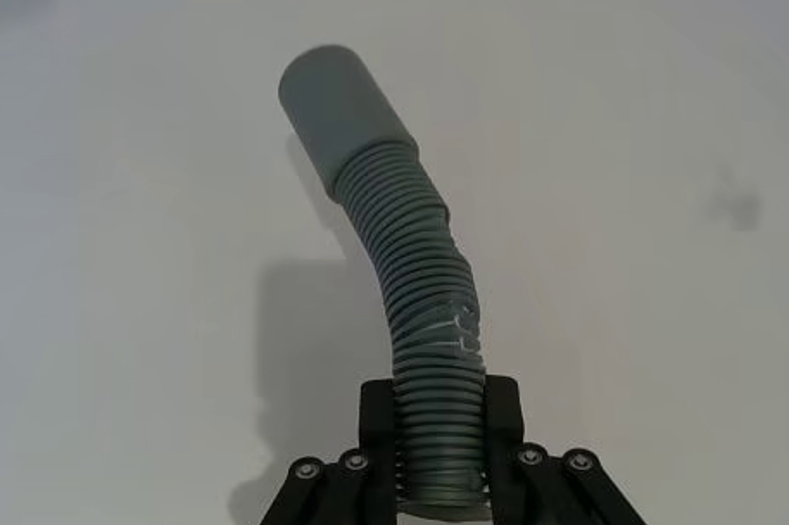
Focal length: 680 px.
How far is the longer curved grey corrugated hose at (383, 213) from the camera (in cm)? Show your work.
Actual size ≈ 13.2 cm
Edges: (334, 46), (473, 519)
Size in the image = √((473 - 334)² + (519 - 46)²) = 493 px
Depth = focal length × actual size / size in the image = 680 × 13.2 / 493 = 18.2 cm
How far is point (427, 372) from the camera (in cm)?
16.8
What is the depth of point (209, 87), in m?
0.27
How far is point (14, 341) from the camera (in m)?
0.22
